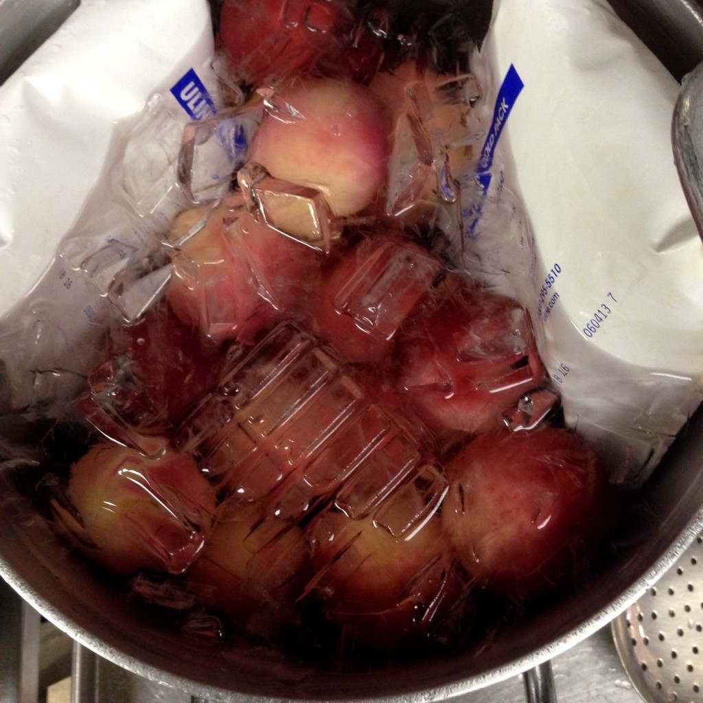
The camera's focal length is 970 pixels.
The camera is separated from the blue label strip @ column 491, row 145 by 18.2 inches.
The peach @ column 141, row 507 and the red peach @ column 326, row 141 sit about 7.5 inches from each other.
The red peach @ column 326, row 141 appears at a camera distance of 18.3 inches.
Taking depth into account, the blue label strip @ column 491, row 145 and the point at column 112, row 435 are 8.9 inches apart.
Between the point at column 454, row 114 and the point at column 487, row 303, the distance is 3.7 inches.
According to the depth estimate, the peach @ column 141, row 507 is 17.1 inches from the camera.
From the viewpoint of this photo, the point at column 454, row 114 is 18.7 inches away.
